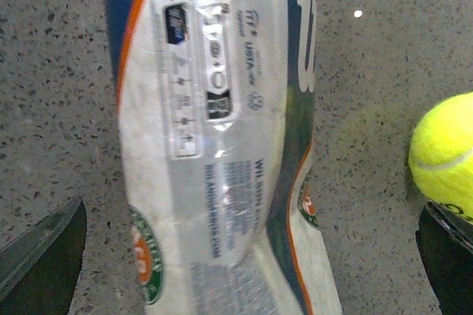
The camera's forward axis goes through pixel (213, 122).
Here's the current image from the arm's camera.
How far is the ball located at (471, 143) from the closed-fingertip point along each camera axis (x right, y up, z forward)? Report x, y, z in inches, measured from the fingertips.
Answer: (4.3, 0.5, 3.1)
